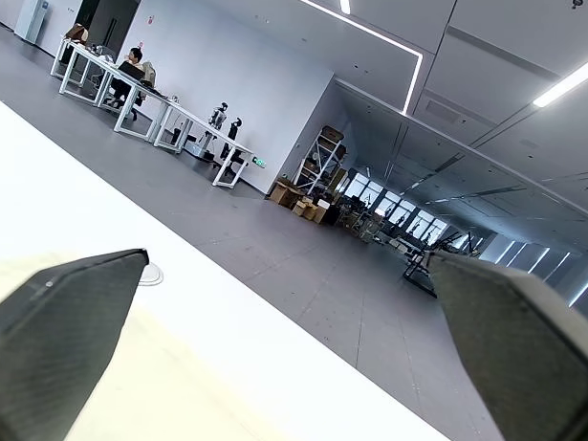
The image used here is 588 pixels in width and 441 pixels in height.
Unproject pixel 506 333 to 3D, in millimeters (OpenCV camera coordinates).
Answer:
(45, 24, 61)

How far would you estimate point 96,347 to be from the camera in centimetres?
7.0

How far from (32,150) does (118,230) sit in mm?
256

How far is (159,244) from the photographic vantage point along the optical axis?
44.2cm

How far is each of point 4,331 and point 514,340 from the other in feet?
0.31

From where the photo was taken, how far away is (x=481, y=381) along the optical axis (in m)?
0.07

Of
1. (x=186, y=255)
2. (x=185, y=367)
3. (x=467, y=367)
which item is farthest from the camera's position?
(x=186, y=255)

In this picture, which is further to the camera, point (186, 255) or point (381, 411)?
point (186, 255)

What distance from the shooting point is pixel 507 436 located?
60 millimetres

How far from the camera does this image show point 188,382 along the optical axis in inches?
9.89

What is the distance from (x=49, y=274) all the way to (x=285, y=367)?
324 mm

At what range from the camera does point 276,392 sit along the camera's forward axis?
0.29 meters

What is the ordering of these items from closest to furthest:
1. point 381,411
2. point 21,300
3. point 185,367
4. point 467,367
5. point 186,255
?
point 21,300 → point 467,367 → point 185,367 → point 381,411 → point 186,255

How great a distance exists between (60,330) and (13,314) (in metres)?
0.01

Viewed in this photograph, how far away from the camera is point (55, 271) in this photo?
0.204 ft

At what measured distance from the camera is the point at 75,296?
0.06 metres

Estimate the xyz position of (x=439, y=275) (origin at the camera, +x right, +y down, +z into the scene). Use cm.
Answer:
(4.4, 1.7, 8.9)

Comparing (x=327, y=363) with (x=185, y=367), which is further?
(x=327, y=363)

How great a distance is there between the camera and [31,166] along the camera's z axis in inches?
17.74

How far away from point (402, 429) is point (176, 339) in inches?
11.40

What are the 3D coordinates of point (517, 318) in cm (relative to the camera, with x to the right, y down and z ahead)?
(4.5, 2.0, 5.8)

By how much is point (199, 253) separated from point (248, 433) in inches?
11.71

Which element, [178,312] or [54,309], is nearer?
[54,309]
